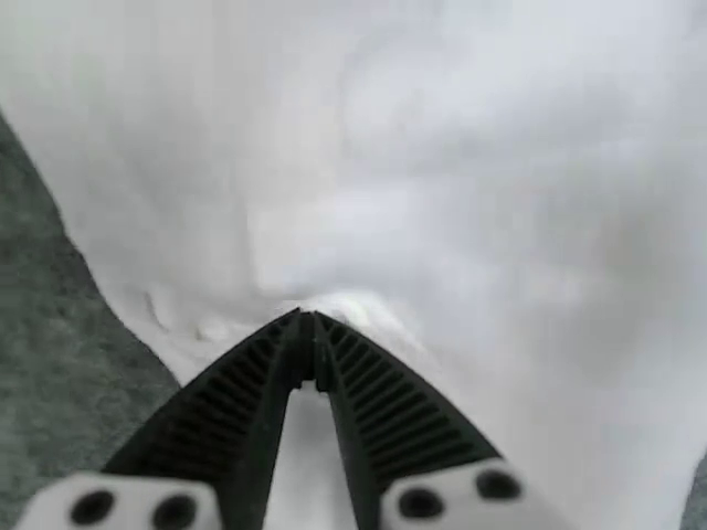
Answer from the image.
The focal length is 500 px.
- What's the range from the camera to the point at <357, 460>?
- About 8.8 cm
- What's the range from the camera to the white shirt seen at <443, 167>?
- About 10.7 cm
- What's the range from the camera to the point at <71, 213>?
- About 11.8 cm
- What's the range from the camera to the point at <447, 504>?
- About 7.4 cm
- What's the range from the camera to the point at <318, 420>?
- About 14.0 cm
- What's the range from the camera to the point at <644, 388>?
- About 12.6 cm
